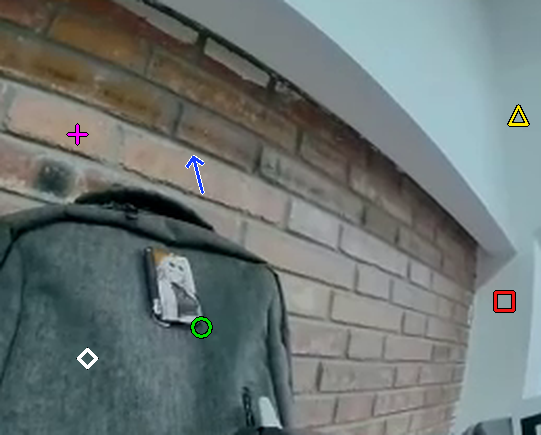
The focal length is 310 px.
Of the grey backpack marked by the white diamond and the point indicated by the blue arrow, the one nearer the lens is the grey backpack marked by the white diamond.
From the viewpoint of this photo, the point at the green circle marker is 23.7 centimetres away.
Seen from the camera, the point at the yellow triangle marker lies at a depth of 99.2 centimetres.
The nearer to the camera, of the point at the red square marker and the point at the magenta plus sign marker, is the point at the magenta plus sign marker.
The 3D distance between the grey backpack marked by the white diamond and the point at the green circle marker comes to 9.5 centimetres.
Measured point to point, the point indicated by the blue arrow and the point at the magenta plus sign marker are 13.3 centimetres apart.
